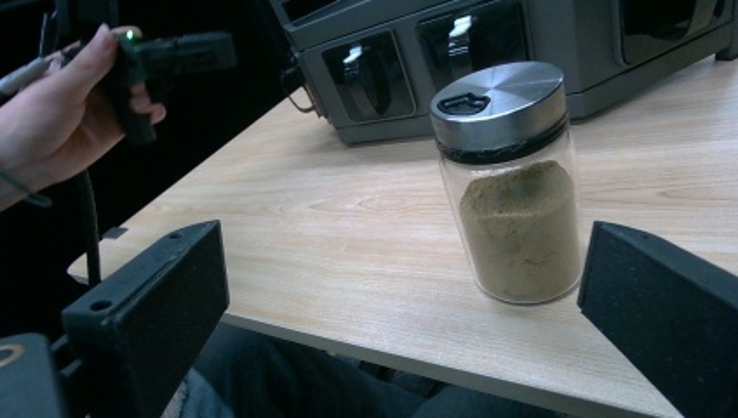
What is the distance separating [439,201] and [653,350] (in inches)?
11.21

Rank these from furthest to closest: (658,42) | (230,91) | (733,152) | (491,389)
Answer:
(230,91), (658,42), (733,152), (491,389)

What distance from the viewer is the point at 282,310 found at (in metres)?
0.311

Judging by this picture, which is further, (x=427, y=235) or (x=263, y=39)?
(x=263, y=39)

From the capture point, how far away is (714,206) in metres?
0.242

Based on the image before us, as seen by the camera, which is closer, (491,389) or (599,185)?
(491,389)

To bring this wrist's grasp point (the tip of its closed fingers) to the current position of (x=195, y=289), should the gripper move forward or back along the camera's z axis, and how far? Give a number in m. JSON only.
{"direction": "back", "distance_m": 0.035}

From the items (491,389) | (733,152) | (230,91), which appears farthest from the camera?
(230,91)

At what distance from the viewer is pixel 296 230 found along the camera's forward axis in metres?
0.410

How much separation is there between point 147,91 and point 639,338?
383mm

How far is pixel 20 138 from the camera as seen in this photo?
29.1 cm

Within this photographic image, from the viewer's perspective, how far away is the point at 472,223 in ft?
0.710

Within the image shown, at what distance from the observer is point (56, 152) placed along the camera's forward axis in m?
0.317

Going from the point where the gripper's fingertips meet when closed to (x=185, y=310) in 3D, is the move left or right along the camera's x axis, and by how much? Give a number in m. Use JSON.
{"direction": "left", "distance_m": 0.044}

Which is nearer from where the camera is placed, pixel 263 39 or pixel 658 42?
pixel 658 42

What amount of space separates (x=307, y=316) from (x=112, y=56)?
10.31 inches

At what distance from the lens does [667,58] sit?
363mm

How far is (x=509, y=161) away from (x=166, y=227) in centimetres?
51.5

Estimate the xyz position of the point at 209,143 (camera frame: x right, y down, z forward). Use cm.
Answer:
(-54.8, -22.6, 130.9)

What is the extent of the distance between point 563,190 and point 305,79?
0.387 meters

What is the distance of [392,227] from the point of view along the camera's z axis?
1.160ft

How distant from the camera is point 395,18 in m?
0.383

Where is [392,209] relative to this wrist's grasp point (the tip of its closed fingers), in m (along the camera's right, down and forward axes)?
(0.015, -0.006, 0.265)

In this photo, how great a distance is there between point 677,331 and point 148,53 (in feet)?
1.224

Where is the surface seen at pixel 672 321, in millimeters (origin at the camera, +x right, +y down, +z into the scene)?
(60, 22, 73)

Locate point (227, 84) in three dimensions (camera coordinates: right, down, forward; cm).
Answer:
(-50.3, -44.4, 134.6)

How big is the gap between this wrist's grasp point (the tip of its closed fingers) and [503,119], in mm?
94
